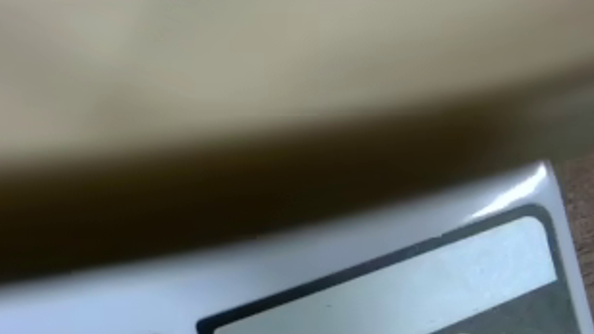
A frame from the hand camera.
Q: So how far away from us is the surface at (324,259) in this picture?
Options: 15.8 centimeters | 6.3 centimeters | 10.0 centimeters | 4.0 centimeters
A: 10.0 centimeters
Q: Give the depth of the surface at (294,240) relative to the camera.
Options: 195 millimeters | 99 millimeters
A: 99 millimeters
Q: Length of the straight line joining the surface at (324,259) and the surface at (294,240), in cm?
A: 0.6 centimeters
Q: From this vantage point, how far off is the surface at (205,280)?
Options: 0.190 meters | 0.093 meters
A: 0.093 meters
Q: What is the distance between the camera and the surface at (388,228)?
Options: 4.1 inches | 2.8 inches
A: 4.1 inches
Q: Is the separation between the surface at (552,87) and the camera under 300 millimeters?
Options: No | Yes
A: Yes
